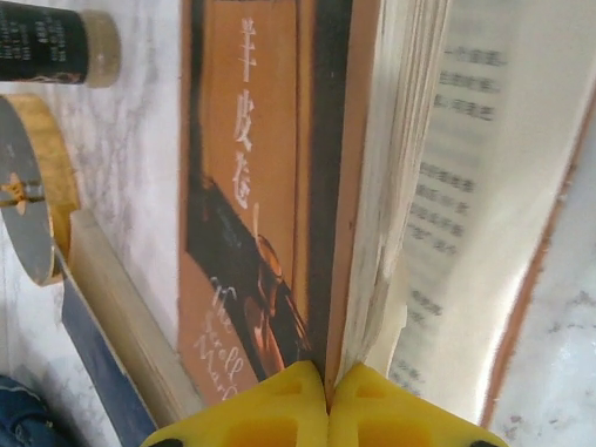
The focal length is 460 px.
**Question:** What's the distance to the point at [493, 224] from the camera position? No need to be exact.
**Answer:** The distance from the camera to the point at [493, 224] is 11 cm.

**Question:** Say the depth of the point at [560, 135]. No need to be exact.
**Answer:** The distance from the camera to the point at [560, 135] is 10 cm.

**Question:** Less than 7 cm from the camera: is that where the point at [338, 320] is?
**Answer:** no

